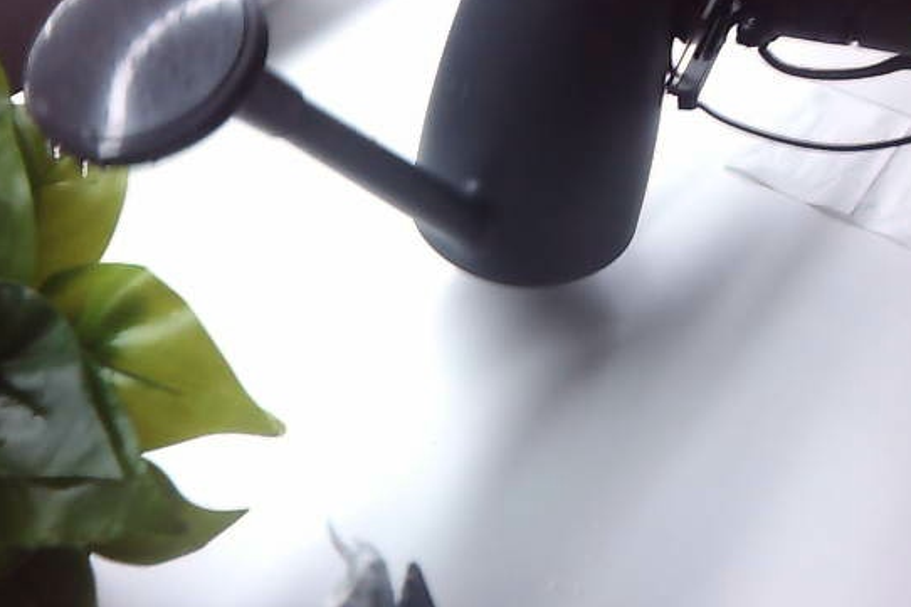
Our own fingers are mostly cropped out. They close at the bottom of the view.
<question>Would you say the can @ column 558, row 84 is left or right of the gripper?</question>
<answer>right</answer>
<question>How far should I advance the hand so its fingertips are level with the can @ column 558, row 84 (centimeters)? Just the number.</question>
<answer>28.5</answer>
